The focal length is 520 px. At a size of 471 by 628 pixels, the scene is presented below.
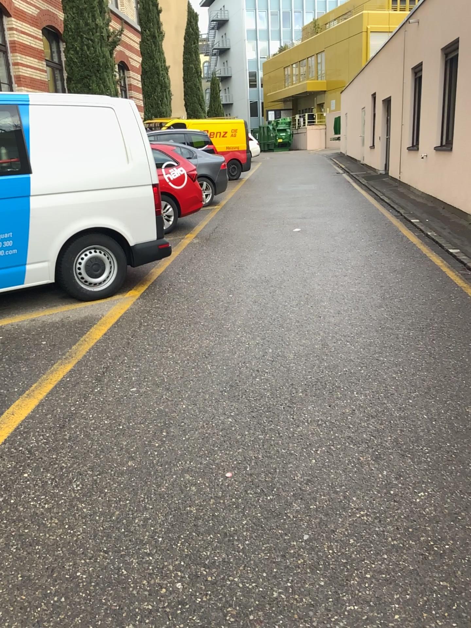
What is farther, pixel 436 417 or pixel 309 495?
pixel 436 417

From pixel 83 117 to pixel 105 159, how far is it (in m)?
0.41

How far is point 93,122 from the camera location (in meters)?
4.84

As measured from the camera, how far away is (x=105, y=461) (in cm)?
256

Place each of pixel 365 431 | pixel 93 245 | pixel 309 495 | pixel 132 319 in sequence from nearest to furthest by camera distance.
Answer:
pixel 309 495
pixel 365 431
pixel 132 319
pixel 93 245

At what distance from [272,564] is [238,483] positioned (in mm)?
500

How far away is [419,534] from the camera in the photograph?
2047 millimetres

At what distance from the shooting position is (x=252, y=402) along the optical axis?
3082mm

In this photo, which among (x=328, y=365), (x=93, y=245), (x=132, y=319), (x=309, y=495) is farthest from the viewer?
(x=93, y=245)

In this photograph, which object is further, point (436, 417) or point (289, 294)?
point (289, 294)

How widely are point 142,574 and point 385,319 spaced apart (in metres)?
3.02

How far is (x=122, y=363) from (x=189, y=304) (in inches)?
47.5

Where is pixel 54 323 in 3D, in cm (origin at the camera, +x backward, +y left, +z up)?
(-443, 153, -14)

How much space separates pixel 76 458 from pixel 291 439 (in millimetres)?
1087

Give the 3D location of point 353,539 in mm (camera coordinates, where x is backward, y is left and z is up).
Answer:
(-2023, -459, -899)

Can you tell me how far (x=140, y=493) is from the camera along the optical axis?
2326 mm

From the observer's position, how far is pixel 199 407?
9.96 feet

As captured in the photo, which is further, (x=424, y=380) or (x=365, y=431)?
(x=424, y=380)

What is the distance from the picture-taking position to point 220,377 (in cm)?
338

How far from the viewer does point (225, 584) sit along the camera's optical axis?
185 centimetres

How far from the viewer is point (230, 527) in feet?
6.94

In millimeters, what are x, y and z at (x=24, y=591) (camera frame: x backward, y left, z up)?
(-1846, 740, -1002)

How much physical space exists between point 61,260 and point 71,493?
2.85 meters
